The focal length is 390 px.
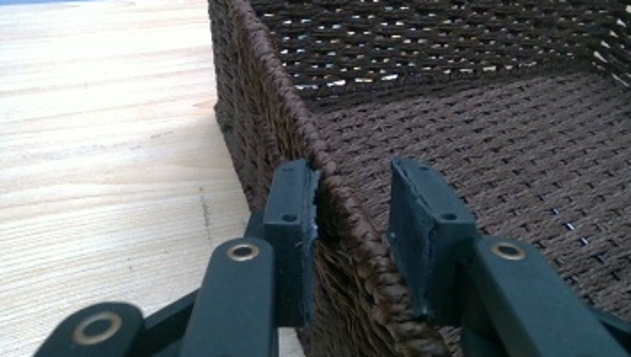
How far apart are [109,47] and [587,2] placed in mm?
406

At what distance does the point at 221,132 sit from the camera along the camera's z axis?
27.3 cm

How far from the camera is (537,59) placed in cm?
34.4

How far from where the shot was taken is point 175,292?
0.643 feet

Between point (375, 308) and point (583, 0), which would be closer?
point (375, 308)

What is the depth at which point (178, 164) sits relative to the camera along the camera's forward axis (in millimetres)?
252

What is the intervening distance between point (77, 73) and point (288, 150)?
26.7 cm

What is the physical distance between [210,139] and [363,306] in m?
0.210

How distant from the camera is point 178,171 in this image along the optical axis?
0.248 m

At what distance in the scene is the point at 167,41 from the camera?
0.344 meters

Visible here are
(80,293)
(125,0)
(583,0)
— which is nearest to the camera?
(80,293)

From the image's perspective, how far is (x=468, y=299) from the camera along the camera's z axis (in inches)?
2.90

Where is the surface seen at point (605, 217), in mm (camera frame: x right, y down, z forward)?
(188, 25, 251)

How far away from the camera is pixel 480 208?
243mm

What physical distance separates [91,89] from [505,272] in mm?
315

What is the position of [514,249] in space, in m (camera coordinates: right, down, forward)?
(0.036, 0.013, 0.071)

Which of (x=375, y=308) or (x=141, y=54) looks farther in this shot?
(x=141, y=54)

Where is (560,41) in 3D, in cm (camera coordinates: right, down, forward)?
(21.7, -12.1, 33.8)

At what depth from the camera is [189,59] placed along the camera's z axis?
33.1cm

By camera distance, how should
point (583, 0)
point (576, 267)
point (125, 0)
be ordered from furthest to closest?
point (125, 0)
point (583, 0)
point (576, 267)

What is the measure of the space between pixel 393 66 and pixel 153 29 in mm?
226
